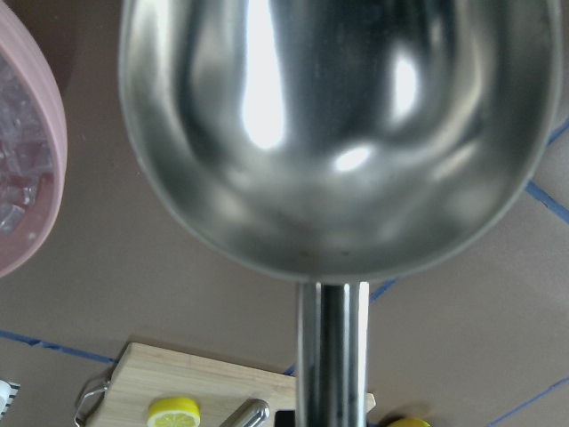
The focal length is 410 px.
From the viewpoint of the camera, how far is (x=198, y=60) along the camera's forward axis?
117 mm

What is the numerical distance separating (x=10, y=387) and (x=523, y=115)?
0.539 m

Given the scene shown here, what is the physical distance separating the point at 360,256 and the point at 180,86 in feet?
0.224

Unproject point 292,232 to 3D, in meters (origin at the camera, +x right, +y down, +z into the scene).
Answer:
(0.002, 0.006, 0.112)

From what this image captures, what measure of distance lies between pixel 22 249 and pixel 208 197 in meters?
0.173

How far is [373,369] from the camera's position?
522 mm

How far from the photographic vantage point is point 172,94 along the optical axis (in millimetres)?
114

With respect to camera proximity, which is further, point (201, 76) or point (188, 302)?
point (188, 302)

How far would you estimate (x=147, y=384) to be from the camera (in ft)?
1.472

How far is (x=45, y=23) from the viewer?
245 millimetres

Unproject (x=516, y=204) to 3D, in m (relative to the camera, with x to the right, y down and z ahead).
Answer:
(0.215, -0.008, 0.384)

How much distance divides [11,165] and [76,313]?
0.201m

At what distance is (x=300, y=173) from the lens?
0.388 feet

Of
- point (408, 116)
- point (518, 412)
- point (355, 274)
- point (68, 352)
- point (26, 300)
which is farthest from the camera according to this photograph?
point (518, 412)

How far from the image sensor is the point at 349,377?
0.328 ft

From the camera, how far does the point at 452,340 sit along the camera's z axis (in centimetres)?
50.6

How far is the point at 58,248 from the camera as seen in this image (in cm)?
34.5

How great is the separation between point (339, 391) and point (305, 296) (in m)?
0.024

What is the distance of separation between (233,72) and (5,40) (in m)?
0.111

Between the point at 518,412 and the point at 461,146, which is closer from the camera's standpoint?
the point at 461,146

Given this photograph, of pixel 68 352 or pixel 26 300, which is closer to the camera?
pixel 26 300

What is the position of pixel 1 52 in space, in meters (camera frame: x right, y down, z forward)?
(-0.113, -0.064, 0.162)

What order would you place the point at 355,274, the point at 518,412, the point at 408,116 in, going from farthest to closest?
the point at 518,412
the point at 408,116
the point at 355,274
